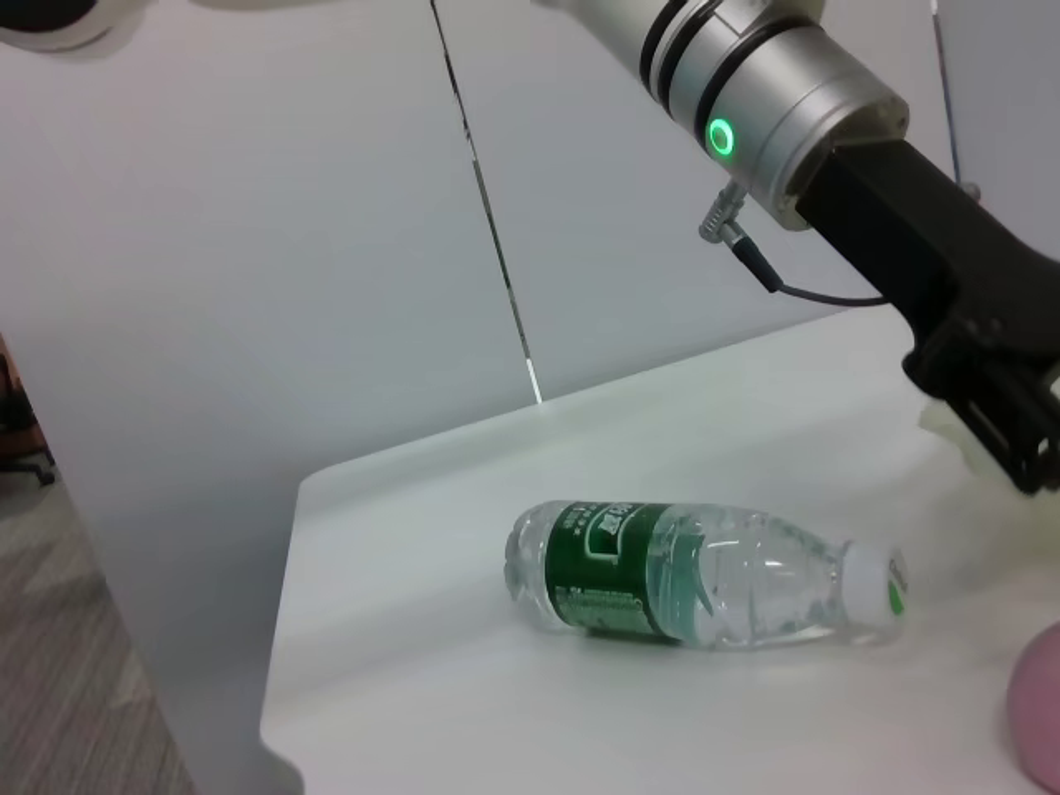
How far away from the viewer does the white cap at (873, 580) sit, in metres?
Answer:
0.387 metres
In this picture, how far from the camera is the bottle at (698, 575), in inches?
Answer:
16.4 inches
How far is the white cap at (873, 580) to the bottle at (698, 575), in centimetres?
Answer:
6.9 centimetres
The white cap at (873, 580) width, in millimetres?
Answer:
25 millimetres
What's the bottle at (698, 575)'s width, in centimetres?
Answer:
6.0 centimetres
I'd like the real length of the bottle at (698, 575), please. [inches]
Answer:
7.2 inches
